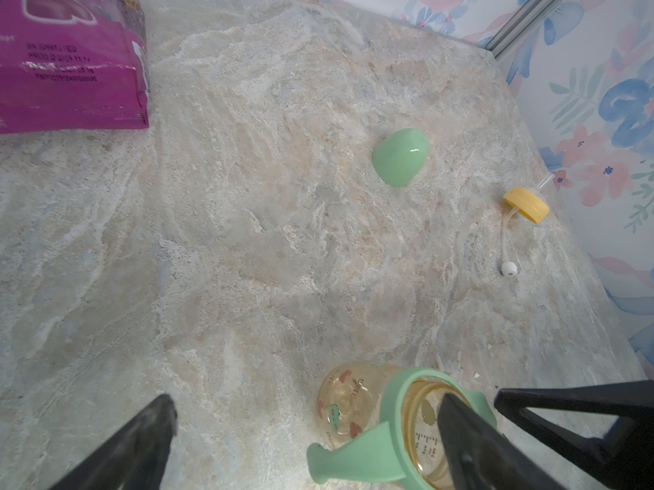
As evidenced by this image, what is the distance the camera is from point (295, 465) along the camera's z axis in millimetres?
211

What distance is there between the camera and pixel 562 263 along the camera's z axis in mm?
477

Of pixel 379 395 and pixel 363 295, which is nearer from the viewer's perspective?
pixel 379 395

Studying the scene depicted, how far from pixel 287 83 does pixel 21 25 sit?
0.233m

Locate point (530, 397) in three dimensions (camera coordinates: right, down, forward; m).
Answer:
(0.120, 0.085, 0.171)

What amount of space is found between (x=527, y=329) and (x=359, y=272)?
0.262 metres

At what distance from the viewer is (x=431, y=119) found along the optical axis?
0.447 metres

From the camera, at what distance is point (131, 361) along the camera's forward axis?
186 mm

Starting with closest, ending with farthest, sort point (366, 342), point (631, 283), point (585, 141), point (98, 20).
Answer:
point (98, 20), point (366, 342), point (631, 283), point (585, 141)

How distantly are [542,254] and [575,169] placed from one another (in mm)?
242

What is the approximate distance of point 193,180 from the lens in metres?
0.246

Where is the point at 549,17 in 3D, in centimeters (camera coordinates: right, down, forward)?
(44.7, -43.2, 59.6)

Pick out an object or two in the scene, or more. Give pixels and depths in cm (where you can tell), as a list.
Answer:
- yellow ring (526,203)
- mint-green dome cap (400,157): 33.4 cm
- white bead (508,268): 39.0 cm

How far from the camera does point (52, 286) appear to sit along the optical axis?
0.178m

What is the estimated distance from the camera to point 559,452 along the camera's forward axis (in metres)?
0.176

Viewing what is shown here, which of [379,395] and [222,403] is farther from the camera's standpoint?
[222,403]

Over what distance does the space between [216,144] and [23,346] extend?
0.206 m

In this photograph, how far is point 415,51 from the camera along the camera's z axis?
1.612 feet
